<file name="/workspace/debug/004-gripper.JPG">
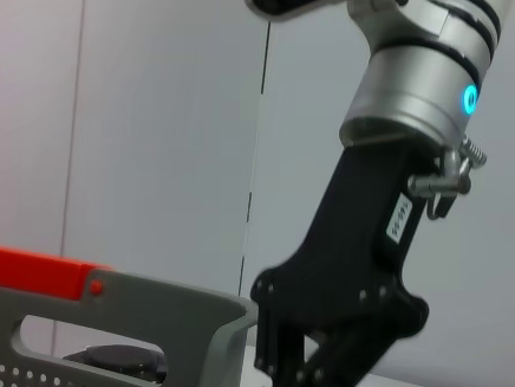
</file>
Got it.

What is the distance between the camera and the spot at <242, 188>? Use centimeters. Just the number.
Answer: 95.5
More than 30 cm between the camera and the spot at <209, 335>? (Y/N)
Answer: Y
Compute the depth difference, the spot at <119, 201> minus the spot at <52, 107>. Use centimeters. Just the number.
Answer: 10.0
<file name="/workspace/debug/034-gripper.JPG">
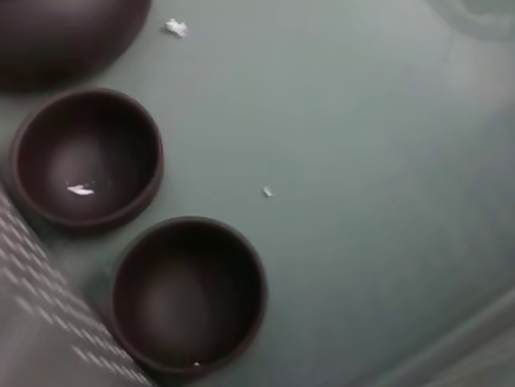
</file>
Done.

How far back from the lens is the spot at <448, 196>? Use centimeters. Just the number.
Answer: 25.4
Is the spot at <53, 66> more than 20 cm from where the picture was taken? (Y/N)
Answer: Y
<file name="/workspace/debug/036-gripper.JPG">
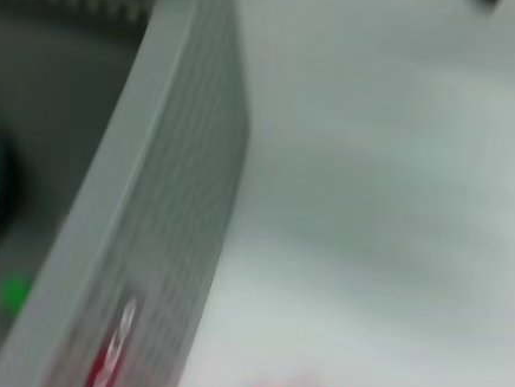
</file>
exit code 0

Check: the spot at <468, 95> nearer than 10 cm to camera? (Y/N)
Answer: N
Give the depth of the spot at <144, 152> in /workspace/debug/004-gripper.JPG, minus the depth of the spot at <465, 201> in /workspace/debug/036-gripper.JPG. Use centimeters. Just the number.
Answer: 42.7
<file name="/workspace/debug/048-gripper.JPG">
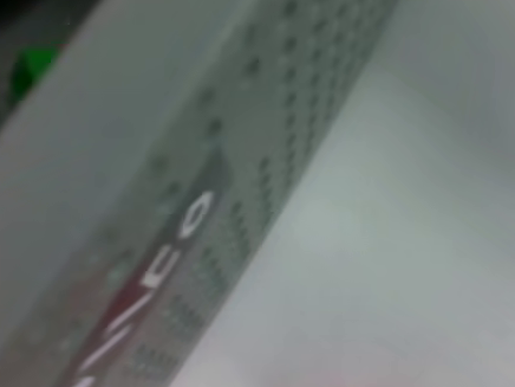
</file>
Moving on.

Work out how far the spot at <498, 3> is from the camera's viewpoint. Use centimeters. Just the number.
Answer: 22.5
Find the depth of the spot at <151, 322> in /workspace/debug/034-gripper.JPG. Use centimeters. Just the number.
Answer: 23.4
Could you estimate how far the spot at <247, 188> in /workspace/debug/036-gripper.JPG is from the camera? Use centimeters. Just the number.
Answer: 31.8
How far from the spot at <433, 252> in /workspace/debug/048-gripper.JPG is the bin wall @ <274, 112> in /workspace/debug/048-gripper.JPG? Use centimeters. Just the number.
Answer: 10.4
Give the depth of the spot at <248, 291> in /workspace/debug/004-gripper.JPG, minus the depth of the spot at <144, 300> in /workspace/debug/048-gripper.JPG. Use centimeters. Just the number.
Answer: 86.8
